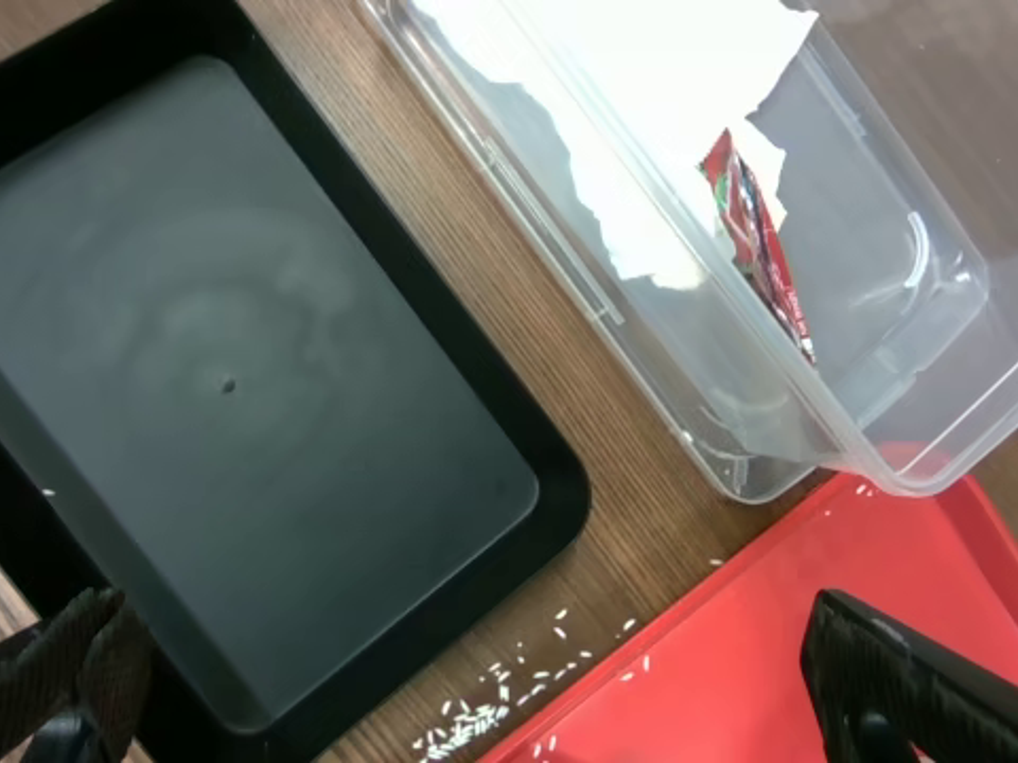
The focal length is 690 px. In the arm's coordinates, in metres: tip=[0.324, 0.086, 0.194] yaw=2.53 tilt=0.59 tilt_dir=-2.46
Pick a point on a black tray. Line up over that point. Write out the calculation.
Black tray: at (331, 490)
Where the gripper would land: (387, 511)
Gap right in the picture: about -0.024 m
Gap up in the picture: about 0.009 m
Picture right, in the arm's axes = (cos(yaw), sin(yaw)) = (cos(2.53), sin(2.53)) = (-0.819, 0.574)
Picture up, in the arm's axes = (-sin(yaw), cos(yaw)) = (-0.574, -0.819)
Move = gap right * picture right + gap up * picture up = -0.024 * (-0.819, 0.574) + 0.009 * (-0.574, -0.819) = (0.014, -0.021) m
Target = tip + move = (0.324, 0.086) + (0.014, -0.021) = (0.338, 0.065) m
Distance to move = sqrt(0.014^2 + (-0.021)^2) = 0.025 m
Lined up before moving (within 0.02 m)? 0.025 >= 0.02, so no
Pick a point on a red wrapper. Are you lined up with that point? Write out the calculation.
Red wrapper: at (760, 255)
Where the gripper would land: (387, 511)
Gap right in the picture: about 0.140 m
Gap up in the picture: about 0.105 m
Picture right, in the arm's axes = (cos(yaw), sin(yaw)) = (cos(2.53), sin(2.53)) = (-0.819, 0.574)
Picture up, in the arm's axes = (-sin(yaw), cos(yaw)) = (-0.574, -0.819)
Move = gap right * picture right + gap up * picture up = 0.140 * (-0.819, 0.574) + 0.105 * (-0.574, -0.819) = (-0.175, -0.006) m
Target = tip + move = (0.324, 0.086) + (-0.175, -0.006) = (0.149, 0.080) m
Distance to move = sqrt((-0.175)^2 + (-0.006)^2) = 0.175 m
Lined up (within 0.02 m)? 0.175 >= 0.02, so no
